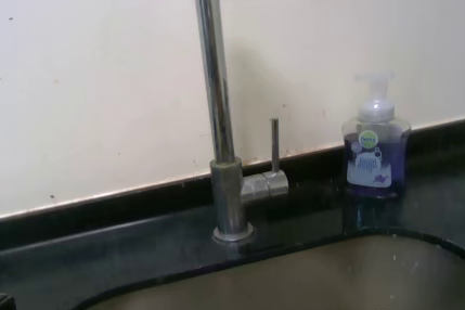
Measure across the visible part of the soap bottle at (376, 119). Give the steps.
Physical size ≈ 17.1 cm
Edges: (376, 73), (376, 197)
Size in pixels = 197 - 73 = 124 px
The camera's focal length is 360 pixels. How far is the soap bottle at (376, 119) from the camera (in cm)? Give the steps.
Distance = focal length * physical size / size in pixels = 360 * 17.1 / 124 = 49.6 cm
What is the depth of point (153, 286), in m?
0.395
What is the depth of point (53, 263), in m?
0.449
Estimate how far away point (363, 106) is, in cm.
49.1
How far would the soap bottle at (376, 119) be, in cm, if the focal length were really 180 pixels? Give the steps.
Distance = focal length * physical size / size in pixels = 180 * 17.1 / 124 = 24.8 cm
